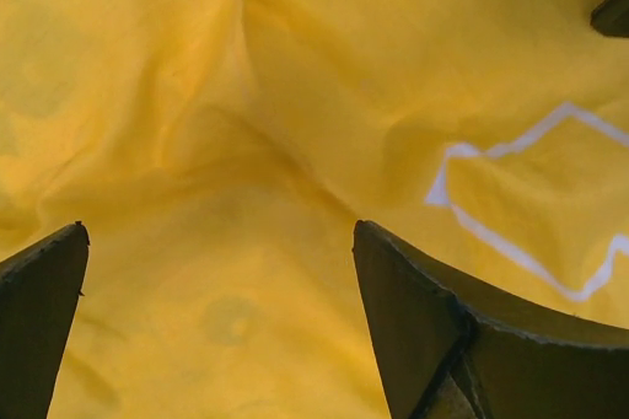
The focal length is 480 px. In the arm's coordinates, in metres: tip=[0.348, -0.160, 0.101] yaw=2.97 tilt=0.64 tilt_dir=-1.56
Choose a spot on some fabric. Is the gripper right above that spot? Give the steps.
Fabric: at (224, 58)
Where the gripper would land: (248, 170)
Offset right in the picture ≈ -0.011 m
Offset up in the picture ≈ 0.051 m
Picture right, in the arm's axes = (cos(yaw), sin(yaw)) = (cos(2.97), sin(2.97)) = (-0.985, 0.171)
Picture up, in the arm's axes = (-sin(yaw), cos(yaw)) = (-0.171, -0.985)
Move = offset right * picture right + offset up * picture up = -0.011 * (-0.985, 0.171) + 0.051 * (-0.171, -0.985) = (0.002, -0.052) m
Target = tip + move = (0.348, -0.160) + (0.002, -0.052) = (0.350, -0.212) m
Distance to move = sqrt(0.002^2 + (-0.052)^2) = 0.052 m
Lined up (within 0.02 m)? 0.052 >= 0.02, so no
